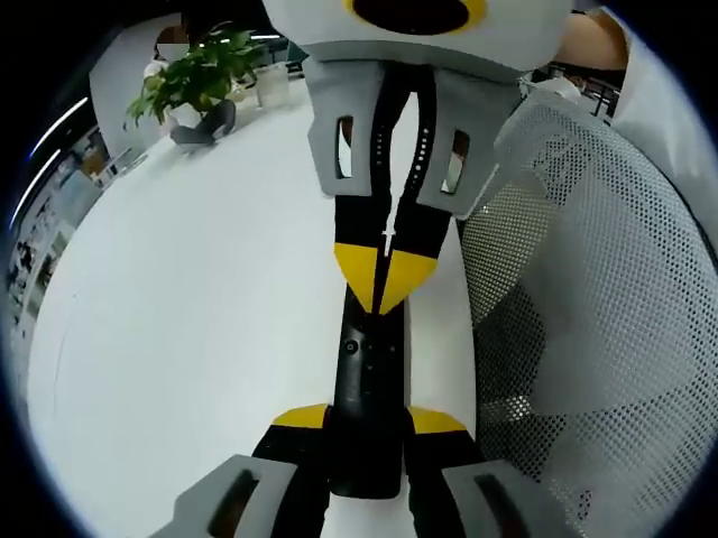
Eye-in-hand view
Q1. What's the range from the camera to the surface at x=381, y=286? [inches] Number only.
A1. 5.6

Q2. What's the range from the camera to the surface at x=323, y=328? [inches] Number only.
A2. 6.3

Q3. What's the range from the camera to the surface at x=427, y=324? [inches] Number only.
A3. 6.5

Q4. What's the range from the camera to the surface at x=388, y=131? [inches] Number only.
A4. 3.6

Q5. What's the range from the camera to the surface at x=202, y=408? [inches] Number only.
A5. 4.9

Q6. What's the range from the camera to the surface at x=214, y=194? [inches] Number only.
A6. 9.8

